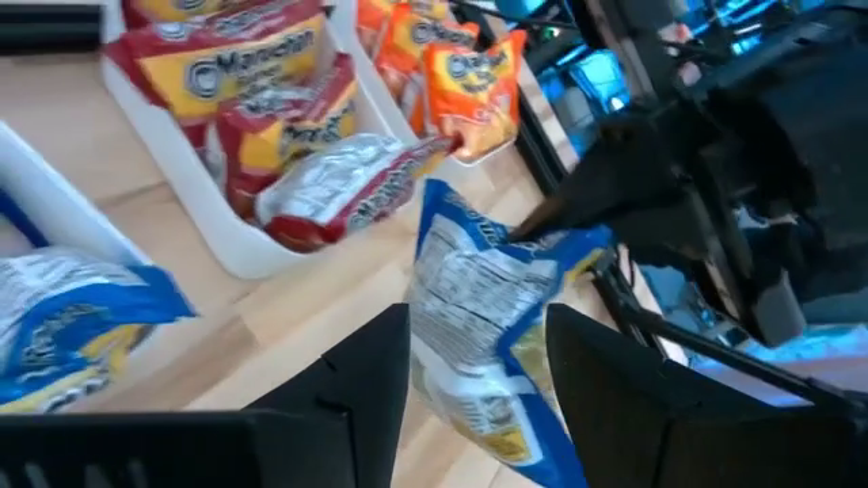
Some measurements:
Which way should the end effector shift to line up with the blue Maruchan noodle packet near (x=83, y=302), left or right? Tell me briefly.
Going by the photo, left.
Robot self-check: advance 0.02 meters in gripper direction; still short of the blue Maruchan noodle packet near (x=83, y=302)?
Yes
